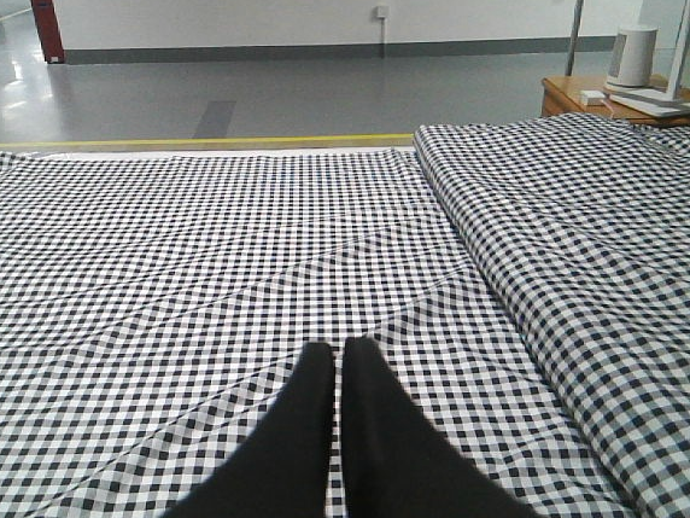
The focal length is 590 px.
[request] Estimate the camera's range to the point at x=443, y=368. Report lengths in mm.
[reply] roughly 781 millimetres
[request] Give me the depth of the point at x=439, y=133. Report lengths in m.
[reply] roughly 1.350 metres
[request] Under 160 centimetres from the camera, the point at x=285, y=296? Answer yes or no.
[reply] yes
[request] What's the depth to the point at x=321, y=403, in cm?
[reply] roughly 9.1 centimetres
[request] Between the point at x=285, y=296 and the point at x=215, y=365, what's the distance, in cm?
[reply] roughly 17.5 centimetres
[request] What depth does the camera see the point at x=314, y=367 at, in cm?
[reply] roughly 10.4 centimetres
